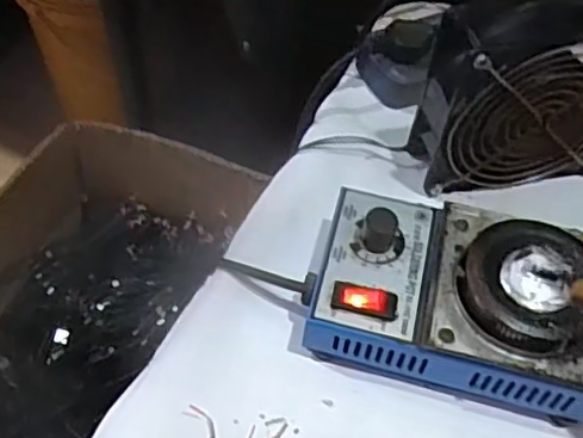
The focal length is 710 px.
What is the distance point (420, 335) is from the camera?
35.5 centimetres

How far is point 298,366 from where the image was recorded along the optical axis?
1.273 feet

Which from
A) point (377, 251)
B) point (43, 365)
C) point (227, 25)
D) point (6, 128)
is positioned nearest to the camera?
point (377, 251)

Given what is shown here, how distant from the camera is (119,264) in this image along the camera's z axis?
765 mm

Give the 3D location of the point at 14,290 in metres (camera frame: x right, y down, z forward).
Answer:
(-0.311, 0.080, 0.776)

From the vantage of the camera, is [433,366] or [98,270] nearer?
[433,366]

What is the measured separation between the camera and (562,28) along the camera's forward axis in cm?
39.8

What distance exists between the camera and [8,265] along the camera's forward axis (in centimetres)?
75.7

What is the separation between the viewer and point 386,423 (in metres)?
0.372

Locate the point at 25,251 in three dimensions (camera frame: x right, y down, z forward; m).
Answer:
(-0.299, 0.036, 0.778)

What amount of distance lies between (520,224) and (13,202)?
1.734 ft

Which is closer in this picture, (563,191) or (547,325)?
(547,325)

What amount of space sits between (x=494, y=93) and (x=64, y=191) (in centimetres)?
54.7

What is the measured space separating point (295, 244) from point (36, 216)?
1.446 feet

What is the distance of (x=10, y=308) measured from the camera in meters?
0.771

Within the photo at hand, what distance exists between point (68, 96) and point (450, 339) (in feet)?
2.889

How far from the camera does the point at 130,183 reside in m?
0.808

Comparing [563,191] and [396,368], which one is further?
[563,191]

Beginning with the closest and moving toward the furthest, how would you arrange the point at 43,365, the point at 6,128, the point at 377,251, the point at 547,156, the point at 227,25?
the point at 377,251, the point at 547,156, the point at 227,25, the point at 43,365, the point at 6,128

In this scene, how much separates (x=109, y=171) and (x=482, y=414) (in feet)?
1.777

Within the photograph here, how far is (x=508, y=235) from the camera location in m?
0.369

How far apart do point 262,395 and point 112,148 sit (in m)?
0.470

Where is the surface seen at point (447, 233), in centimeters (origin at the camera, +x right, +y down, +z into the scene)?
(8.5, 0.8, 39.4)
